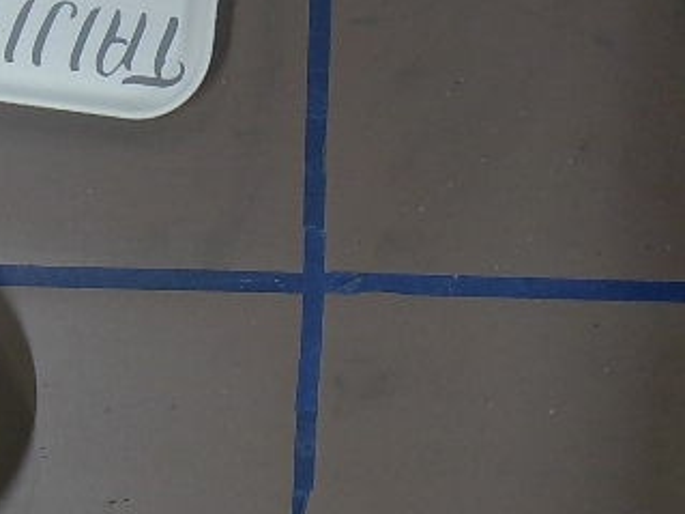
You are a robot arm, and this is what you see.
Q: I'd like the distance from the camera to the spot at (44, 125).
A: 17.9 in
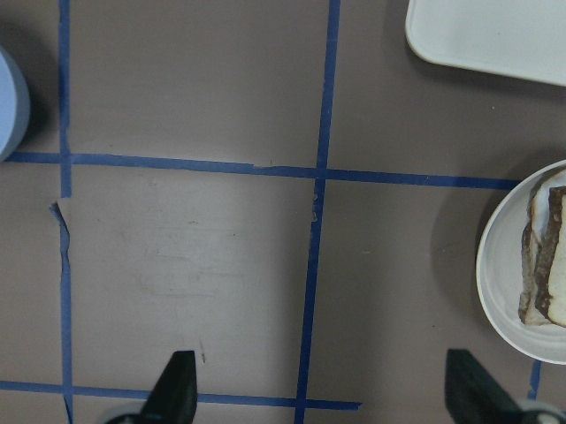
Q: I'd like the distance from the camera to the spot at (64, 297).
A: 16.0 in
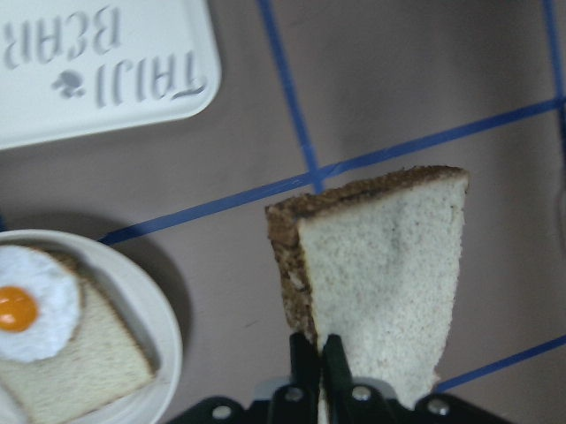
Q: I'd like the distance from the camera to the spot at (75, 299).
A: 11.8 in
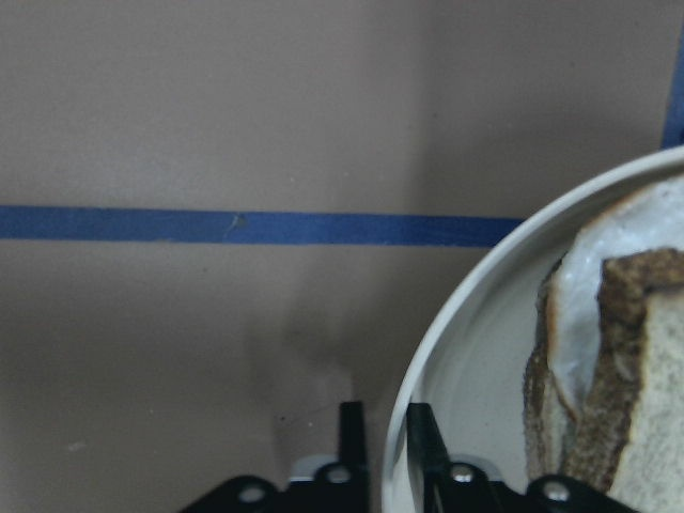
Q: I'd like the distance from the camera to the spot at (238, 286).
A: 6.1 in
